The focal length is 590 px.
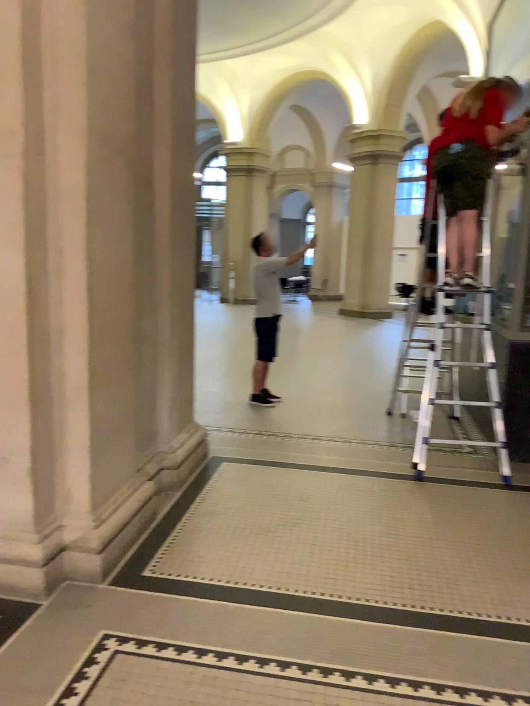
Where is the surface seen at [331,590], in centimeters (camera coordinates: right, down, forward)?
(30, 109, 267)

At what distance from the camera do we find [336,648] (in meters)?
2.28

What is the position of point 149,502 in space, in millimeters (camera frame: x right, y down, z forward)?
(-658, 850, 3299)

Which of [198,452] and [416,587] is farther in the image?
[198,452]

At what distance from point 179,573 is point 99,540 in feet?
1.33

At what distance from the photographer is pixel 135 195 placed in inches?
128

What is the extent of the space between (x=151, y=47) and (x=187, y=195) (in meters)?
0.88

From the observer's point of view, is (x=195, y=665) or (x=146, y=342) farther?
(x=146, y=342)

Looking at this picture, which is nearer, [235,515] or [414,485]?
[235,515]

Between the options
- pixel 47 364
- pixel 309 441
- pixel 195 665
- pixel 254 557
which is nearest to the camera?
pixel 195 665

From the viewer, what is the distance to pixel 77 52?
8.07ft

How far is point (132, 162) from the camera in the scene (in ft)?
10.5

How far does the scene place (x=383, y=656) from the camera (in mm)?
2244

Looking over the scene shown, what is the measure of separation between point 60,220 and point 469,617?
2.41 meters

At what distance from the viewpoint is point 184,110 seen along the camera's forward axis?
3693 mm

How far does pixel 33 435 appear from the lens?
100 inches

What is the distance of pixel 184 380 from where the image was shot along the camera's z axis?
166 inches

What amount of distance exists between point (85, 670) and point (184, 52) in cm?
340

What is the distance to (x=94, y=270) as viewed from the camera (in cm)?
263

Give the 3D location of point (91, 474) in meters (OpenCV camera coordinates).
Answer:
(-0.83, 0.58, 2.77)

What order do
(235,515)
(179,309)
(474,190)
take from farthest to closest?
(474,190), (179,309), (235,515)

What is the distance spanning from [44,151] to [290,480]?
255 cm

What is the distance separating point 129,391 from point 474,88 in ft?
10.3
